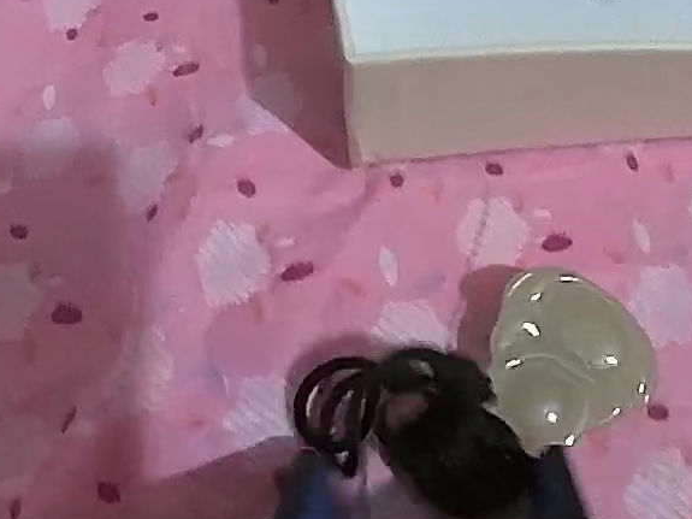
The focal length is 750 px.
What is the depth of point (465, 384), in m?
0.129
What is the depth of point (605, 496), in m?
0.129
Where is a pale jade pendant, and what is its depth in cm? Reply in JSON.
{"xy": [568, 354], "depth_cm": 13.5}
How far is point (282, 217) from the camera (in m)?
0.148
